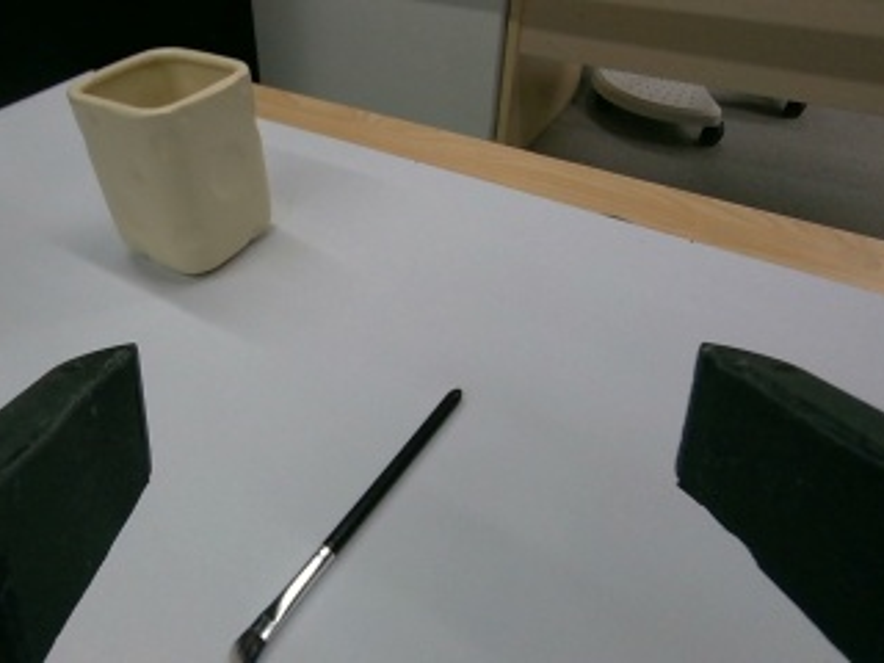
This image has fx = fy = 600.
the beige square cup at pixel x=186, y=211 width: 96 millimetres
